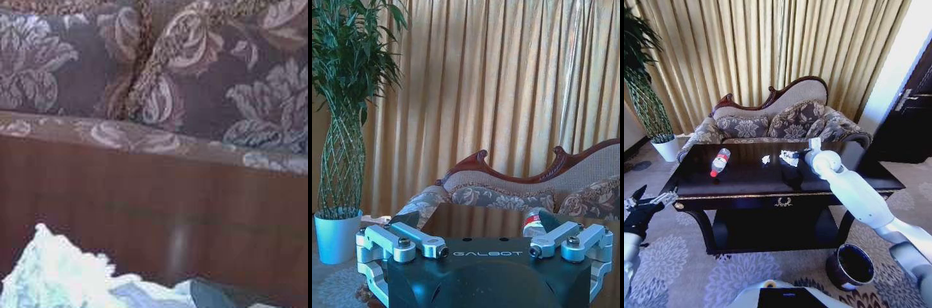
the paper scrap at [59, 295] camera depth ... 0.24 m
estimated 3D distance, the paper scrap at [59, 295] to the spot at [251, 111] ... 1.08 m
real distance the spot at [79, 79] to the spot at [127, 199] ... 1.01 m
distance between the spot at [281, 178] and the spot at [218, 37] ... 0.91 m
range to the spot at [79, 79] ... 1.33 m
